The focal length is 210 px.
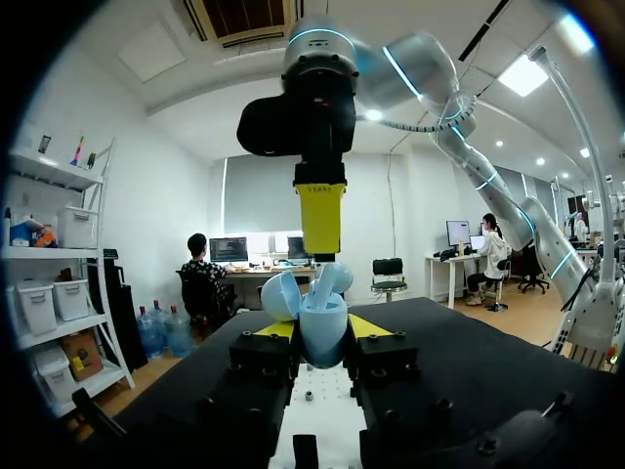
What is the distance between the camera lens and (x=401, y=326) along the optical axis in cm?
45.1

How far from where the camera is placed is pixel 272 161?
295.2cm

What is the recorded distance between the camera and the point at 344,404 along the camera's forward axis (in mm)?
201

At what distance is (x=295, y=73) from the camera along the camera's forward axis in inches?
6.57

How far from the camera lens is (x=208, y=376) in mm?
254

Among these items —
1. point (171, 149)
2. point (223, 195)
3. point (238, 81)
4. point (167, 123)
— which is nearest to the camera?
point (238, 81)

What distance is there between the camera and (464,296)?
8.183 feet

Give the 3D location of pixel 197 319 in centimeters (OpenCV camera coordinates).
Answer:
(-126.9, 82.0, 170.2)

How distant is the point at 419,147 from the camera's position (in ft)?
8.894

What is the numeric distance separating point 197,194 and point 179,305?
1.579 m

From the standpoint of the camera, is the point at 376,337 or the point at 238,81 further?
the point at 238,81

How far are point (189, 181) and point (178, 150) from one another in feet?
1.592

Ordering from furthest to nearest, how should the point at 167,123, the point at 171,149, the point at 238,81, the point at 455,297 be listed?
1. the point at 455,297
2. the point at 171,149
3. the point at 167,123
4. the point at 238,81

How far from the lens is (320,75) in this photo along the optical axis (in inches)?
6.40

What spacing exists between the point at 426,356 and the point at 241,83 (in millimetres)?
2136

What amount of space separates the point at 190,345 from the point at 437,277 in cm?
301.8

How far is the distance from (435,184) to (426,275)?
133.4 cm

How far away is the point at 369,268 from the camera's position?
280.8cm

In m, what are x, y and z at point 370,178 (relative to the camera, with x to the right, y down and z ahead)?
(0.720, -0.899, 2.933)

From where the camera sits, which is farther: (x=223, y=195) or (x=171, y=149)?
(x=223, y=195)

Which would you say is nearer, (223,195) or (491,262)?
(491,262)

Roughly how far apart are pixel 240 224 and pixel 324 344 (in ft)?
9.931

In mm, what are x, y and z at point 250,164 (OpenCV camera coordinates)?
(-1127, -1157, 2946)
